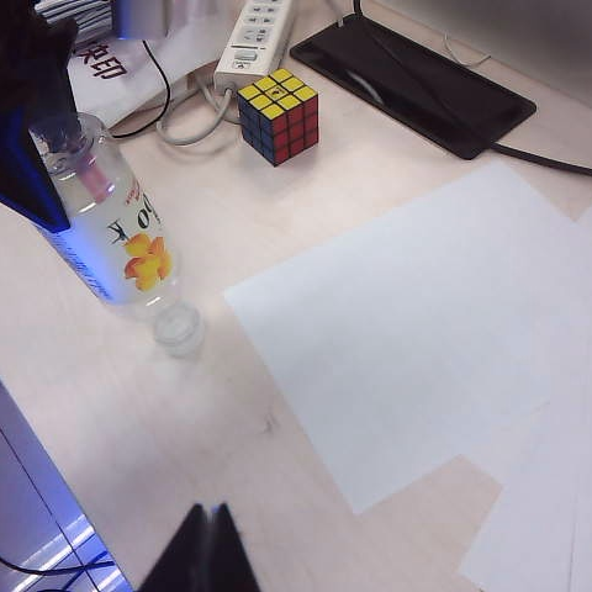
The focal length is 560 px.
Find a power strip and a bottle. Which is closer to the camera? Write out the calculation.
Power strip: at (254, 37), depth ≈ 62.4 cm
Bottle: at (112, 234), depth ≈ 33.7 cm
Compare the depths: 33.7 < 62.4
Answer: bottle
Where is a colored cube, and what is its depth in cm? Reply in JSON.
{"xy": [280, 116], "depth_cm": 52.4}
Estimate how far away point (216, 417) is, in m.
0.42
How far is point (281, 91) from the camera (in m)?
0.54
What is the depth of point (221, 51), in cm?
63.3
